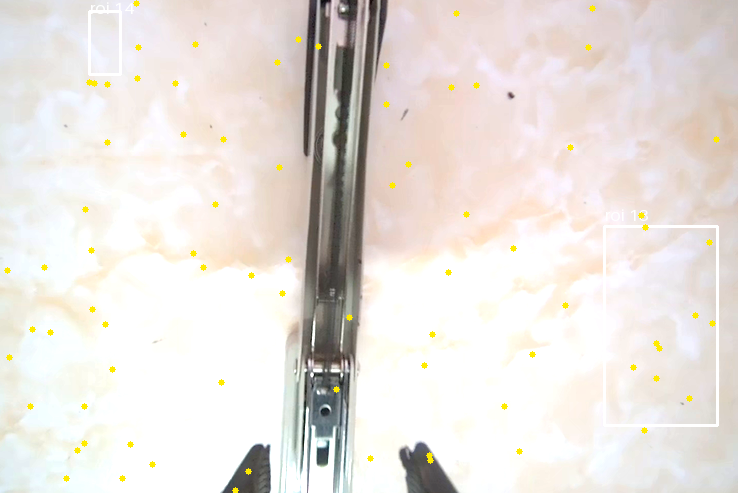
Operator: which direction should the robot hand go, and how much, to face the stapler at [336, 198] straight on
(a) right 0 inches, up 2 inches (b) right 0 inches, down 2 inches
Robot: (a) right 0 inches, up 2 inches
